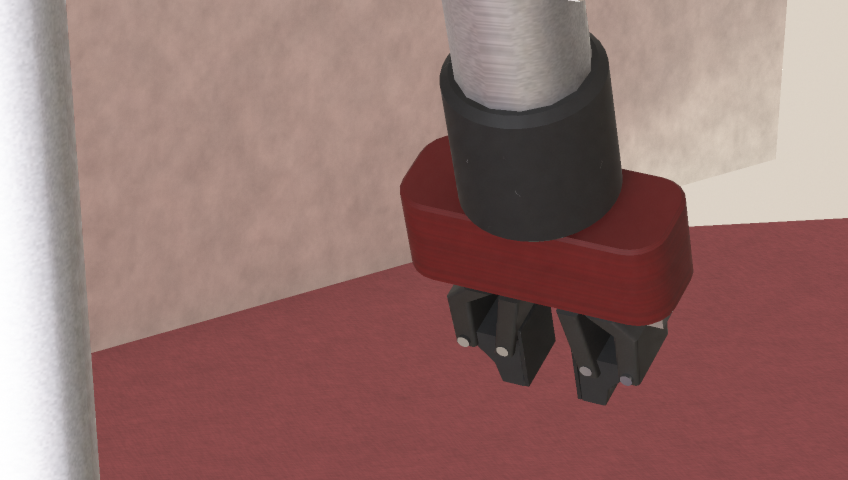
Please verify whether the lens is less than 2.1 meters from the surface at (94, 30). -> No
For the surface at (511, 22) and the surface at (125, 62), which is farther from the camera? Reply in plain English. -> The surface at (125, 62) is the farther one.
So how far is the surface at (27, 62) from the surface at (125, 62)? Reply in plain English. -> approx 4.4 meters
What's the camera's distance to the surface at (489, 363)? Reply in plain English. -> It's about 5.3 meters away.
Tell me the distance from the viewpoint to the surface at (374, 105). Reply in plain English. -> Somewhere near 5.7 meters.
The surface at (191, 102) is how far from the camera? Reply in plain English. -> Maybe 5.4 meters.
